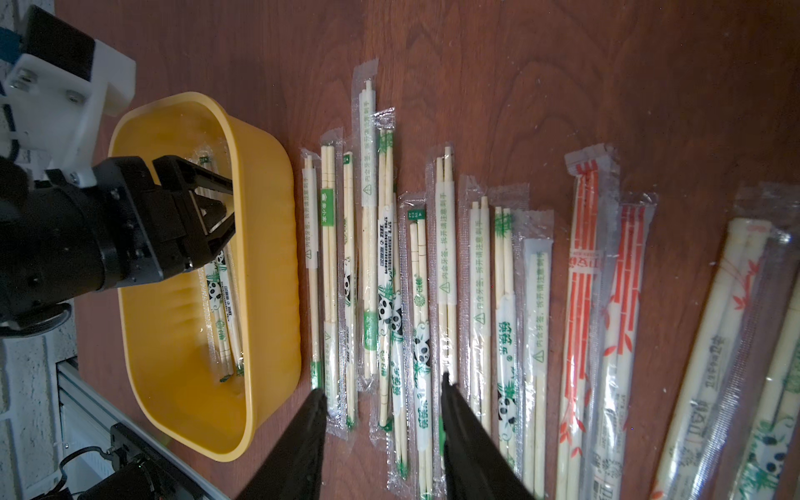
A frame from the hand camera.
quick check: the shallow yellow plastic storage box at (209, 413) left or right of the tool tip
left
How far must you still advance to be level with the shallow yellow plastic storage box at (209, 413)?
94 mm
Which way, up or down in the wrist camera picture, should the jaws move so they point straight at the shallow yellow plastic storage box at (209, 413)?
down
